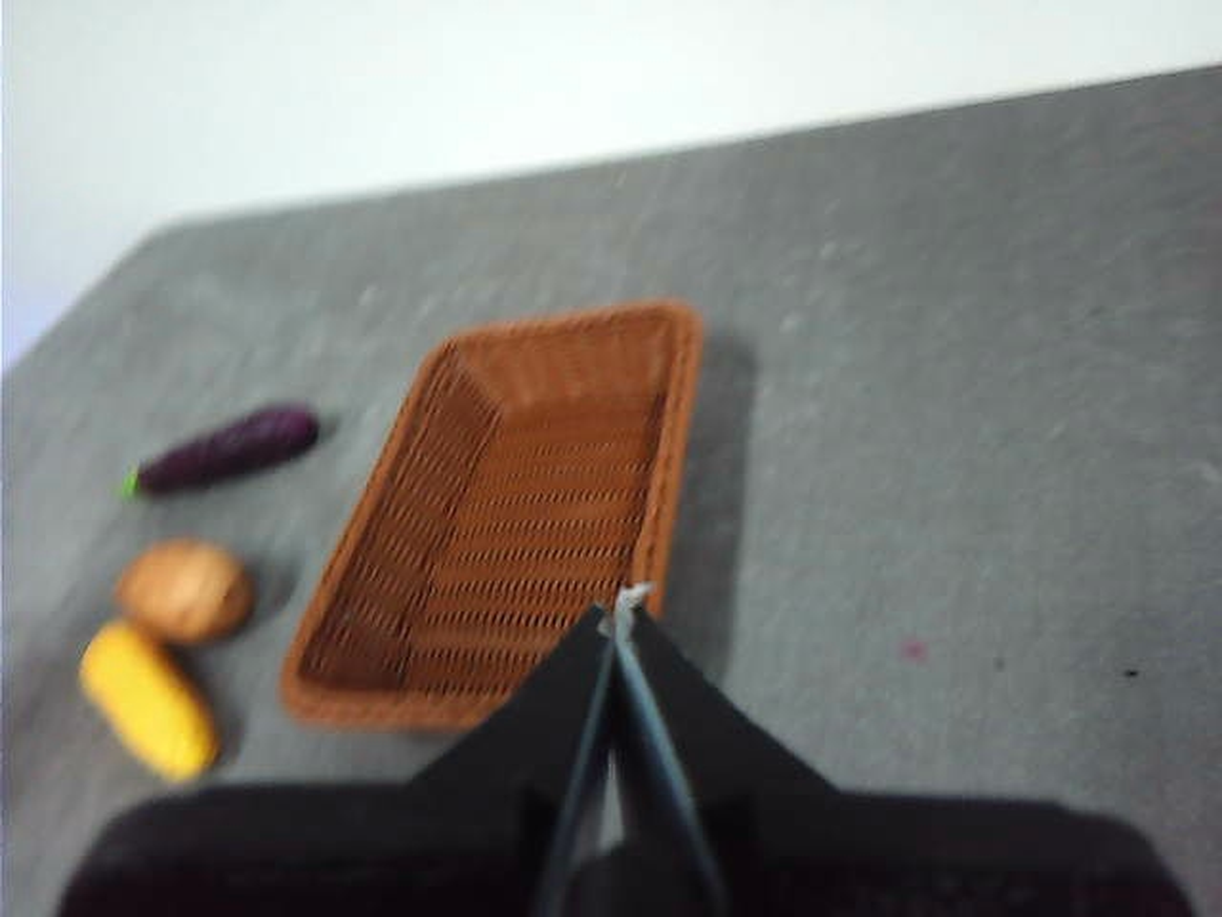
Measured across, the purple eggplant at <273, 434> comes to 3.4 centimetres.
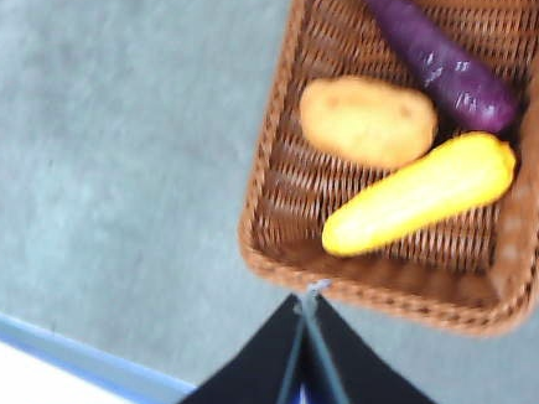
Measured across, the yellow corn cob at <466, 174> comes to 3.9 centimetres.
